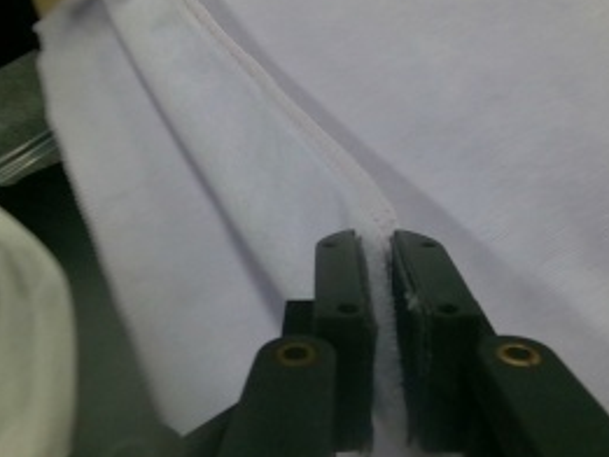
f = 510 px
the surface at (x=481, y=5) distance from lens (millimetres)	213
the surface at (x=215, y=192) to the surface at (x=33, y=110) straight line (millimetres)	1599
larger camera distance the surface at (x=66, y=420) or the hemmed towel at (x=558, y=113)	surface at (x=66, y=420)
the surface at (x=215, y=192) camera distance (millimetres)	175
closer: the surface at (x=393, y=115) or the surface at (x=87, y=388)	surface at (x=393, y=115)
